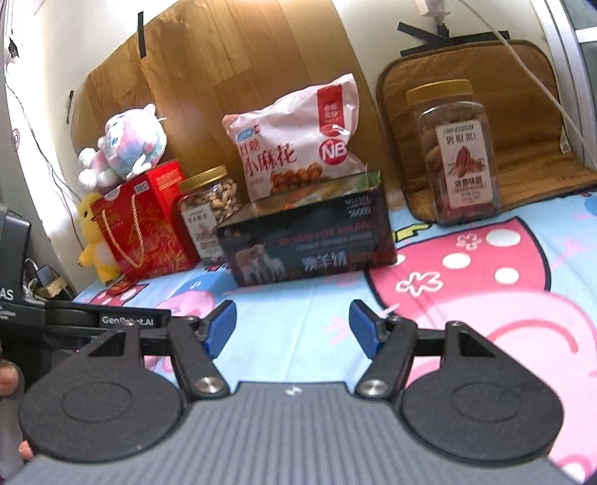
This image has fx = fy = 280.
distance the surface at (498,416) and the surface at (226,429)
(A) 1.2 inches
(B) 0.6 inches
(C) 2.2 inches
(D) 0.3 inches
(C) 2.2 inches
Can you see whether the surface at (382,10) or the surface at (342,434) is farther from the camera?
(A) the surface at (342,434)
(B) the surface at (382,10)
(B) the surface at (382,10)
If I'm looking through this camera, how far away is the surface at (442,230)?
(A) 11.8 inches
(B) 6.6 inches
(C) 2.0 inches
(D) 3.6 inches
(A) 11.8 inches
